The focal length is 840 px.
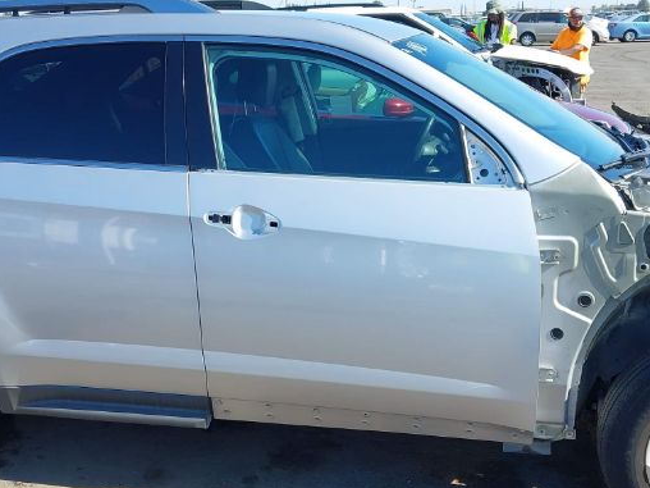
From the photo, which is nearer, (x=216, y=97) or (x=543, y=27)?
(x=216, y=97)

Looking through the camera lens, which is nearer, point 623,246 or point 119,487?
point 623,246

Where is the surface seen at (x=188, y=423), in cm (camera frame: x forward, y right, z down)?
(328, -54, 70)

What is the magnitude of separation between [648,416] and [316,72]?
173cm

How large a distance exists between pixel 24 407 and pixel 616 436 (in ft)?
7.60

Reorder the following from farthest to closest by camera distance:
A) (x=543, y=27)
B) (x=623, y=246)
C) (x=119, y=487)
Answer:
(x=543, y=27) → (x=119, y=487) → (x=623, y=246)

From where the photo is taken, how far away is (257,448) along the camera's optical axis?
3888 millimetres

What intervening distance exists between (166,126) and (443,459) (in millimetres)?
1892

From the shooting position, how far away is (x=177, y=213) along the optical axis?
308cm

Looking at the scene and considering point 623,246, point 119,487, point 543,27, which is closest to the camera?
point 623,246

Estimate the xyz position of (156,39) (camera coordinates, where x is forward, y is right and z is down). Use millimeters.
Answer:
(3265, -653, -793)

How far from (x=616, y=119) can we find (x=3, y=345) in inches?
162

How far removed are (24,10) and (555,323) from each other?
2.52m

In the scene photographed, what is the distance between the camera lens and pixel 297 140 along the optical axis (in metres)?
3.20

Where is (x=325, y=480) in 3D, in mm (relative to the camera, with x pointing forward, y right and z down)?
(3599, 2, 1019)

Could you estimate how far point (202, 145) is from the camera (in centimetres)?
314

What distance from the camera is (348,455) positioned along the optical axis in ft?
12.5

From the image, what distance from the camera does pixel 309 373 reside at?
310cm

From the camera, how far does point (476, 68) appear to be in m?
3.61

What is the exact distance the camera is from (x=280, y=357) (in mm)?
3107

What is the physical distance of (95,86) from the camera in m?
3.31

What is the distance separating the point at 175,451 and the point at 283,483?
61 centimetres
